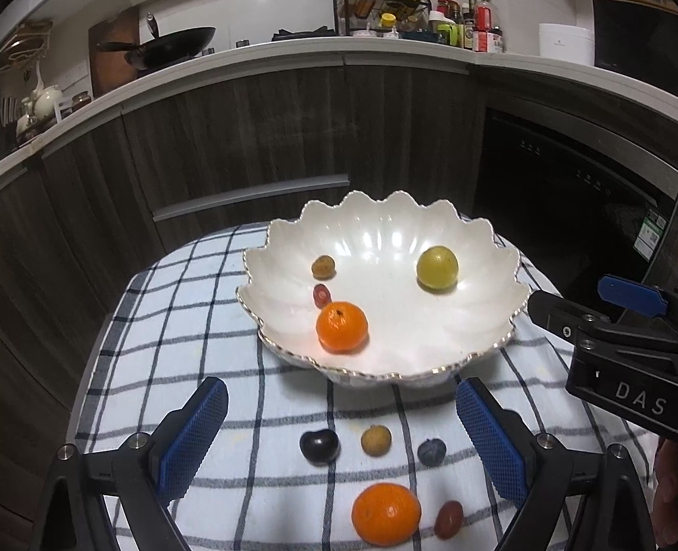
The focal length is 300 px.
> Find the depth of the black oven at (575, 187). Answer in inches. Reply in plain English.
Measured from the camera, the black oven at (575, 187) is 17.6 in away.
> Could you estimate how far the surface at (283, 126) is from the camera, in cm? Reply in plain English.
The camera sees the surface at (283, 126) at a depth of 67.9 cm.
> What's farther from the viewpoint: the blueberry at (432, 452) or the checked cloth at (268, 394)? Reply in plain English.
When the blueberry at (432, 452) and the checked cloth at (268, 394) are compared by camera distance, the farther is the checked cloth.
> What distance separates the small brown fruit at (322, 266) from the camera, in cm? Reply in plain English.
The estimated depth of the small brown fruit at (322, 266) from the camera is 34.0 cm.
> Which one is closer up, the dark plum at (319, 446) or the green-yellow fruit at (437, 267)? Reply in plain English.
Comparing the dark plum at (319, 446) and the green-yellow fruit at (437, 267), the smaller distance from the camera belongs to the dark plum.
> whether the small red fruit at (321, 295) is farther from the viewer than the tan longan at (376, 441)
Yes
